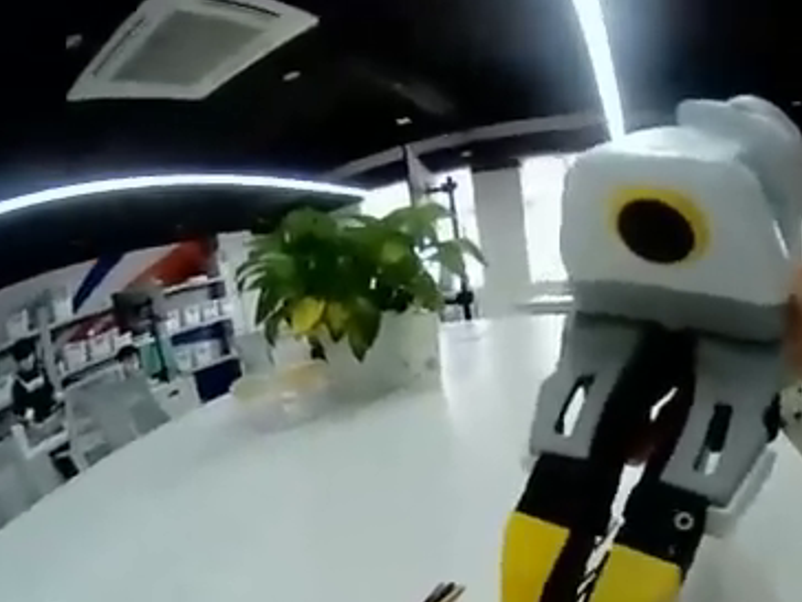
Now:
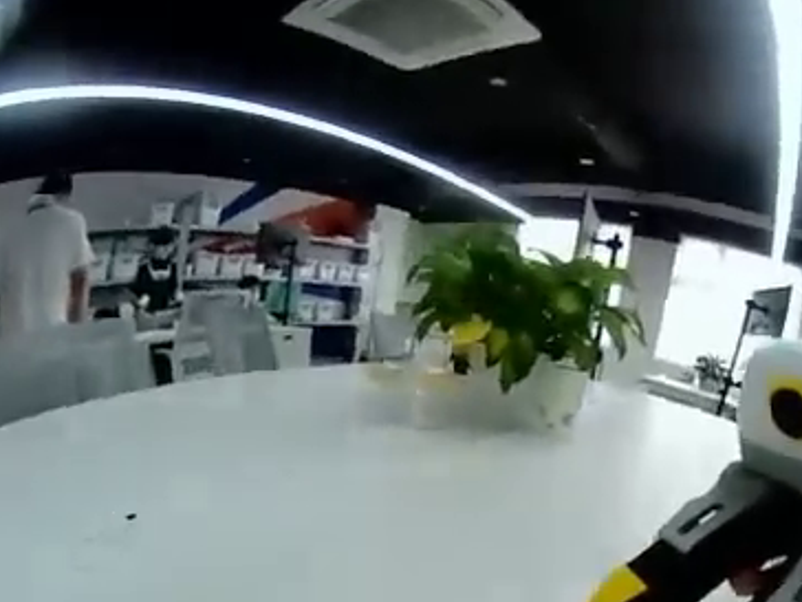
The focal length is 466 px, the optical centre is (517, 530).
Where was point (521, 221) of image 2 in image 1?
[359, 199]
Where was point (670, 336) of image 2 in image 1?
[540, 256]
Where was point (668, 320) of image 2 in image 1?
[532, 242]
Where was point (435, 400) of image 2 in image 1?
[303, 393]
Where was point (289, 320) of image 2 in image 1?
[170, 376]
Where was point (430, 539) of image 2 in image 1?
[310, 519]
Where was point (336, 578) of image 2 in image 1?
[228, 588]
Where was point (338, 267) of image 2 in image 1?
[201, 308]
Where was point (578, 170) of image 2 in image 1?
[398, 132]
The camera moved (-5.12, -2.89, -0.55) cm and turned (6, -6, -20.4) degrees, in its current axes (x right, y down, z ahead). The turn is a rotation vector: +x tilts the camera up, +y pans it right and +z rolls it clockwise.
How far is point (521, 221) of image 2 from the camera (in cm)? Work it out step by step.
Same point in image 1: (359, 199)
Lens distortion: too large to triangulate
Depth ≈ 521.9 cm
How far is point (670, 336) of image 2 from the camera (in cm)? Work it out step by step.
Same point in image 1: (540, 256)
Lens distortion: too large to triangulate
Depth ≈ 495.5 cm
